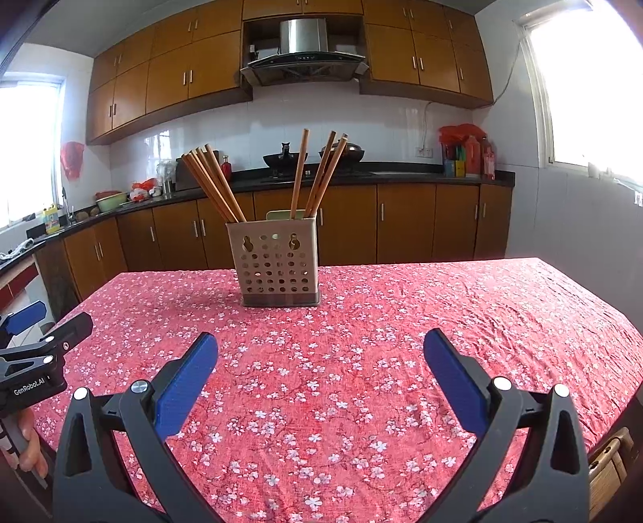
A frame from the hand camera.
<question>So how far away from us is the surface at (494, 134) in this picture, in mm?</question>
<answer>1531</answer>
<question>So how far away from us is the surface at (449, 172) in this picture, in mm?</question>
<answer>1792</answer>
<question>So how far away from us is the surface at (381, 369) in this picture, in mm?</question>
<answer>259</answer>
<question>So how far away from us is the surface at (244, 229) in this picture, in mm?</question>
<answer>347</answer>
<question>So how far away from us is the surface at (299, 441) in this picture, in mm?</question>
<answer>178</answer>
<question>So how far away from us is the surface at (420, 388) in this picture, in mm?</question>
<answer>225</answer>
